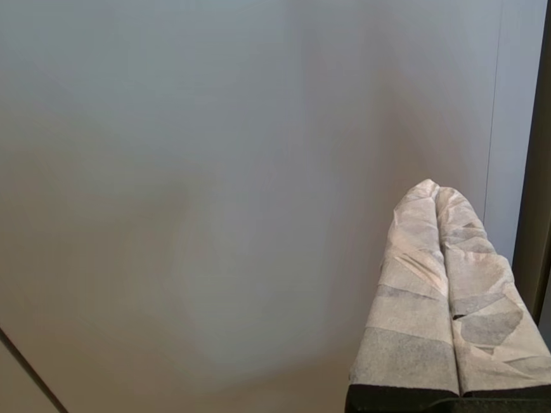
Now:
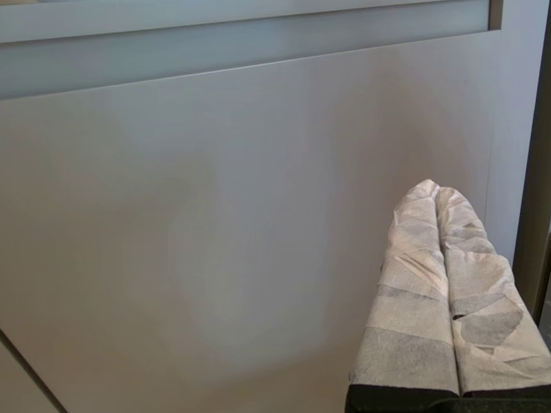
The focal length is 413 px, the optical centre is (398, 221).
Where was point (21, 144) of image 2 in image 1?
out of view
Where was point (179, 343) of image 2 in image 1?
[118, 224]
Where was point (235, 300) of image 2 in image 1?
[189, 174]
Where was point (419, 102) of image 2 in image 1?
out of view
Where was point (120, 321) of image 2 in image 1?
[34, 178]
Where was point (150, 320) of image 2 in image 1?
[76, 184]
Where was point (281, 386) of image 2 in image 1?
[253, 304]
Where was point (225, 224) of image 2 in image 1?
[171, 60]
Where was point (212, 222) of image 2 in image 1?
[152, 54]
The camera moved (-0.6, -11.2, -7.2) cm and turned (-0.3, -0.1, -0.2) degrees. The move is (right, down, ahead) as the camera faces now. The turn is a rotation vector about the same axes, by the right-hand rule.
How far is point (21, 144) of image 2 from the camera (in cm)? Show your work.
Same point in image 1: out of view, so can't triangulate
Depth: about 25.4 cm
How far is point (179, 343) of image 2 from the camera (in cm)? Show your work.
Same point in image 1: (118, 224)
Lens distortion: small
Without the rotation = (118, 224) rotated by (0.3, 0.1, 0.2) degrees = (119, 221)
Parallax in y = 221 - 343 = -122 px
Pixels from centre = 221 - 221 = 0 px
Depth = (focal length * move down - pixels from centre * move ahead) / parallax = (413 * (-11.2) - 0 * (-7.2)) / (-122) = (-4625.6 - 0) / (-122) = -4625.6 / (-122) = 37.9 cm
